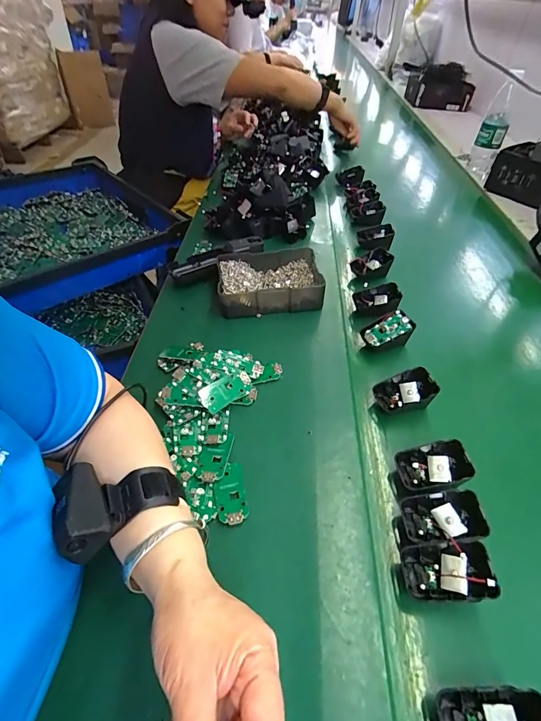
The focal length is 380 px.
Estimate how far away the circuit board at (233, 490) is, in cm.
37.5
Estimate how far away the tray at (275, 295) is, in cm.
61.1
